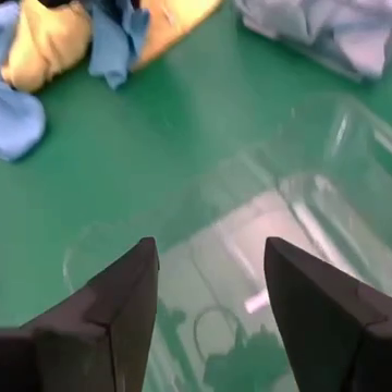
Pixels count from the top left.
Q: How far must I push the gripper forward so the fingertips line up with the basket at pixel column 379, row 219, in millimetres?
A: Around 205mm forward.
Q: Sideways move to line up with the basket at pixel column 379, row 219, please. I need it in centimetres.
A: Around 17.2cm to the right.
